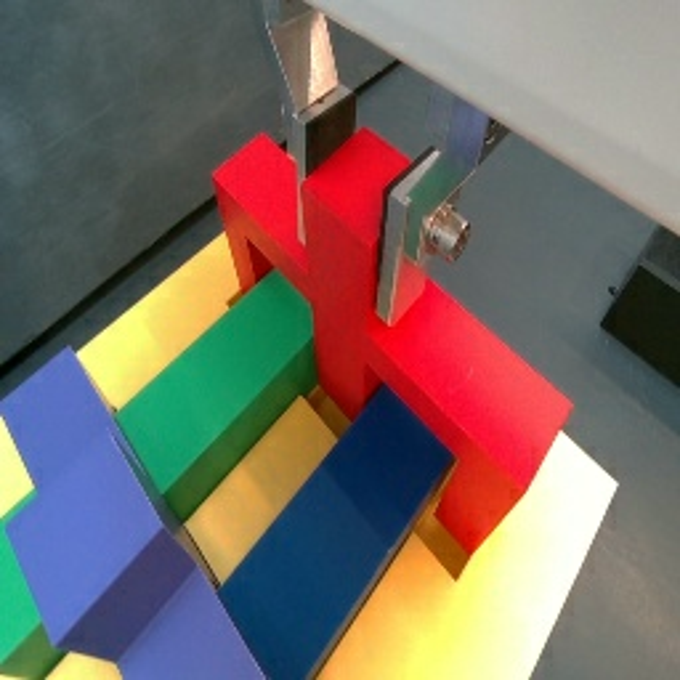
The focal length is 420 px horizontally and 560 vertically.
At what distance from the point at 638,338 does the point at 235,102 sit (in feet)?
1.09

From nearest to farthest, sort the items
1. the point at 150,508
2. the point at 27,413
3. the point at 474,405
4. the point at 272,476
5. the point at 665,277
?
the point at 150,508, the point at 474,405, the point at 27,413, the point at 272,476, the point at 665,277

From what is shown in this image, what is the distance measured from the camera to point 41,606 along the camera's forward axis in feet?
0.32

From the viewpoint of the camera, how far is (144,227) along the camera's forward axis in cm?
31.5

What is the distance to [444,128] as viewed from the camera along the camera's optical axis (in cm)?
10.3

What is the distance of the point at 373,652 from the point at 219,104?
317mm

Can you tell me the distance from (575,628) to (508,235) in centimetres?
21.8

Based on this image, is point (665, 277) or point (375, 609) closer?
point (375, 609)

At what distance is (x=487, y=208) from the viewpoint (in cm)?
35.2

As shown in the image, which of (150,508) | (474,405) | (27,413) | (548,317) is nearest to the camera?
(150,508)

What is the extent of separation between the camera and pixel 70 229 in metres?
0.29

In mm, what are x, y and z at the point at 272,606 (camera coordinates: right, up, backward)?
(-20, -67, -139)

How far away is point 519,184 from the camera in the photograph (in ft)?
1.20

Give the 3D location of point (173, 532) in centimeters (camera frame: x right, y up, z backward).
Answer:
(-4.6, -4.1, -12.0)

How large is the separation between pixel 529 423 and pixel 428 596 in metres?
0.08

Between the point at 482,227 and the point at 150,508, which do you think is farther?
the point at 482,227

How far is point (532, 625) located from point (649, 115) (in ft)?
0.52

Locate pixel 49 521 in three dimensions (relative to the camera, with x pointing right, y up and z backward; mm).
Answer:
(-74, -35, -107)

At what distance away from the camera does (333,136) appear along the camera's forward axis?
0.13 meters

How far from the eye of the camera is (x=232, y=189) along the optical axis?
0.18 metres

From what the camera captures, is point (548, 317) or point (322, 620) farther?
point (548, 317)

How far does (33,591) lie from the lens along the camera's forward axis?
0.10m

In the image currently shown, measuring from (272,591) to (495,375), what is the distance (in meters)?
0.09
